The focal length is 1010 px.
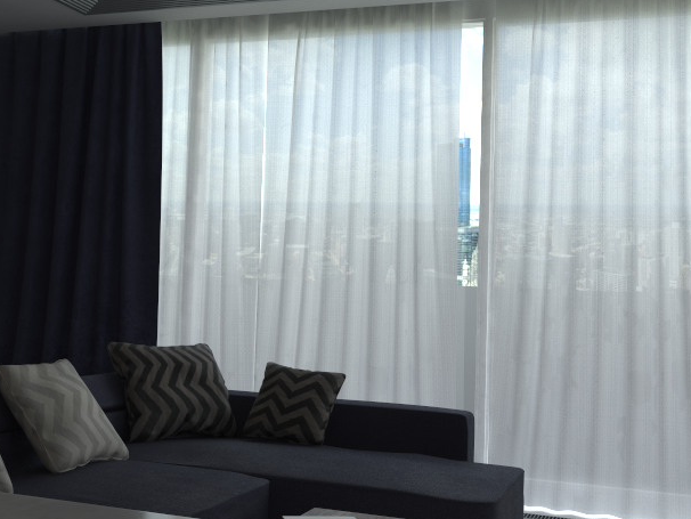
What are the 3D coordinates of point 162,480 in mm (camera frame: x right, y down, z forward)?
(-657, 792, 3623)

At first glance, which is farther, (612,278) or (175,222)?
(175,222)

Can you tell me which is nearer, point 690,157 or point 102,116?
point 690,157

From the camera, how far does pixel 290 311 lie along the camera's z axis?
5546mm

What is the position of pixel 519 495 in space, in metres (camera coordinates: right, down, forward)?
(0.71, 0.97, 4.28)

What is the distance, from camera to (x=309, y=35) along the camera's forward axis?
558 centimetres

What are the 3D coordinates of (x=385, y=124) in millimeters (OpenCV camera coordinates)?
(217, -727, 5435)

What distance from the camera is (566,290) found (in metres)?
5.06

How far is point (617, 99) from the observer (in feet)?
16.6

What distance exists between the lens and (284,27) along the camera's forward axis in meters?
5.63

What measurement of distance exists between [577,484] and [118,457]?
2.29 m

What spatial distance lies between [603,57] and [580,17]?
0.76 feet

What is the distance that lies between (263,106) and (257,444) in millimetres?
2050

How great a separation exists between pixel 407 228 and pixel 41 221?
2238mm

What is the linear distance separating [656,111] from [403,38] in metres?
1.35

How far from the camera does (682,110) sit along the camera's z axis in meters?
4.89

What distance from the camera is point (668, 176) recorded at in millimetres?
4963

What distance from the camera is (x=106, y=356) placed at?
19.1 feet

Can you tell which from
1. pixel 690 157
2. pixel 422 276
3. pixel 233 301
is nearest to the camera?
pixel 690 157

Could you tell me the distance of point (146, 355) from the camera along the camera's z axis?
4.66 m

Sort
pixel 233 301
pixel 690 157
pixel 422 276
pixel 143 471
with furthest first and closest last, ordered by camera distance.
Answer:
pixel 233 301
pixel 422 276
pixel 690 157
pixel 143 471

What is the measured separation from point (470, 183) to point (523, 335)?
2.84ft

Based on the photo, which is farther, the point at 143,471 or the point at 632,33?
the point at 632,33
